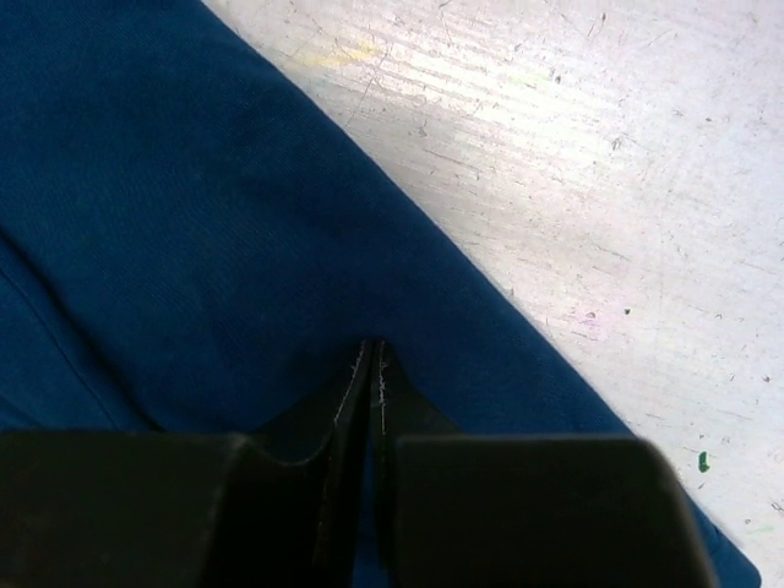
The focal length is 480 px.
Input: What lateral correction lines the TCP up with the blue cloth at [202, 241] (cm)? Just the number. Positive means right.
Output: -4.7
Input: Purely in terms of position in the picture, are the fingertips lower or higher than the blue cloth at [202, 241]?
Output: lower
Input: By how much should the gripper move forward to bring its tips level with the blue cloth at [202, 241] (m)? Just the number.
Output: 0.016
